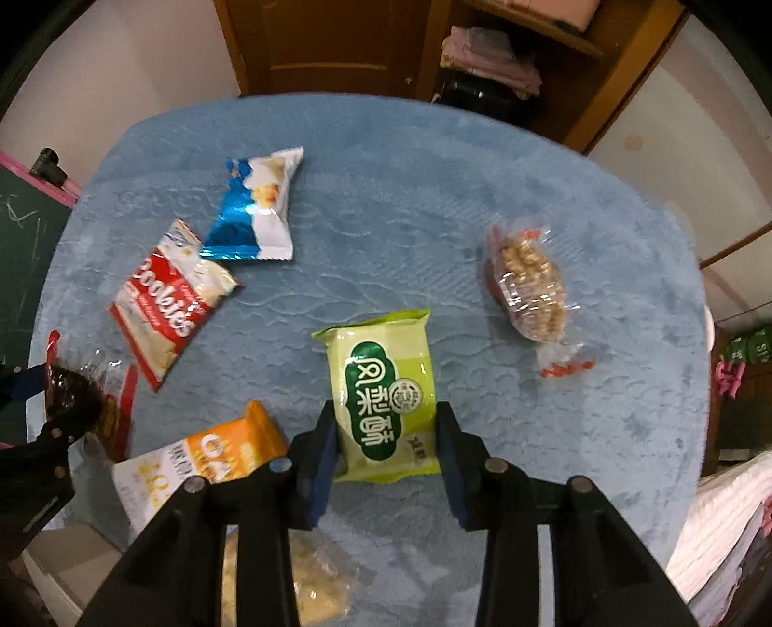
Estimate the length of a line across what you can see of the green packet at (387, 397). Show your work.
True size ≈ 3.7 cm
Opposite edges: (335, 407), (434, 390)
Apparent size = sqrt((434 - 335)^2 + (407 - 390)^2) = 100 px
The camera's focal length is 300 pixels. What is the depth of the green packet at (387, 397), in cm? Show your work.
Depth = focal length * true size / apparent size = 300 * 3.7 / 100 = 11.1 cm
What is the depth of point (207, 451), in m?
0.107
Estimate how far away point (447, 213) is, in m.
0.157
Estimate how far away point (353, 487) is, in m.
0.126
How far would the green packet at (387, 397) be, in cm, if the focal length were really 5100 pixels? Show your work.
Depth = focal length * true size / apparent size = 5100 * 3.7 / 100 = 188.7 cm
